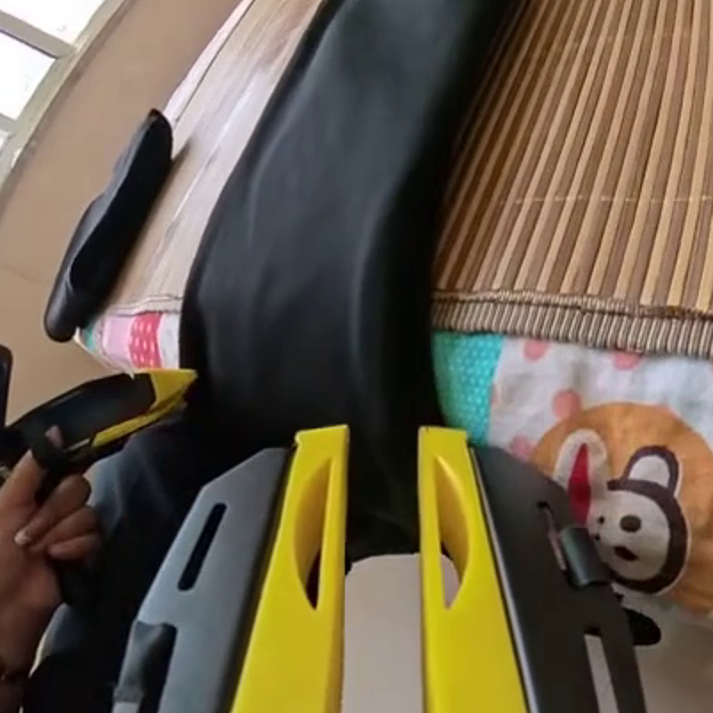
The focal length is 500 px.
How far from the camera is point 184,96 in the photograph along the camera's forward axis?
3.152 feet

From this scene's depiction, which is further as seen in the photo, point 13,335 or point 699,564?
point 13,335

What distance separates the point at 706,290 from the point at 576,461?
59 millimetres

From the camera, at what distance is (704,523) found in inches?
3.98

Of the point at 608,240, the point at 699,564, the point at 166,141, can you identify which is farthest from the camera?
the point at 166,141

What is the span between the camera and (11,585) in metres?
0.245

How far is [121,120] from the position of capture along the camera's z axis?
1.399 m

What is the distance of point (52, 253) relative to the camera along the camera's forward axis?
1.340 meters

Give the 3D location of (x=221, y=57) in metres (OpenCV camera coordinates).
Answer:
(-0.264, -0.594, 0.890)

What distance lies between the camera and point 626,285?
0.425ft

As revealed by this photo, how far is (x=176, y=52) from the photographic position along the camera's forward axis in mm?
1450

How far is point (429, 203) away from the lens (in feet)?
0.643

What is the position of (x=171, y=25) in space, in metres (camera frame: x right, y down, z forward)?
(-0.604, -1.110, 1.425)

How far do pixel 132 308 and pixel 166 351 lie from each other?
0.559 feet

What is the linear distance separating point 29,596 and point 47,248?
54.37 inches

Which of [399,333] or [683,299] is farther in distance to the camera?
[399,333]

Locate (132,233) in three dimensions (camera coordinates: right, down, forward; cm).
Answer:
(-32.8, -18.8, 69.5)

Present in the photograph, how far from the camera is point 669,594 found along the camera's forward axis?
11.0 centimetres

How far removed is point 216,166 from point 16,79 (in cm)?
146.9

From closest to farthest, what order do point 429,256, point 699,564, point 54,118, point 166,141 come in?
point 699,564
point 429,256
point 166,141
point 54,118

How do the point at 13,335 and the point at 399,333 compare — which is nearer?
the point at 399,333

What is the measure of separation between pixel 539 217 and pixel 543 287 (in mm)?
30

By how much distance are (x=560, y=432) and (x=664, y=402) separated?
3.2cm
